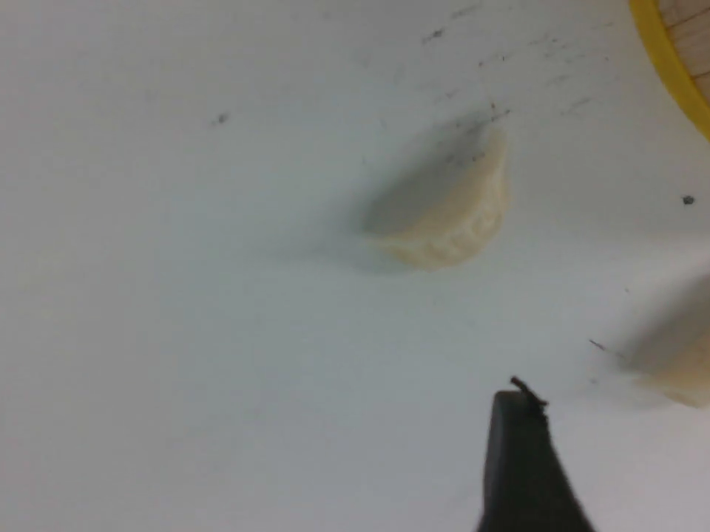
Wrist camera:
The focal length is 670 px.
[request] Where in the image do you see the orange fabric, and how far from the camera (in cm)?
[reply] no orange fabric visible
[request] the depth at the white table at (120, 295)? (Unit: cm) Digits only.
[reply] 23.5
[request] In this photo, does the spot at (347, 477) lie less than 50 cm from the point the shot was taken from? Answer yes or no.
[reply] yes
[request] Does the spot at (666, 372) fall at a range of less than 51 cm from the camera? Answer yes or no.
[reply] yes
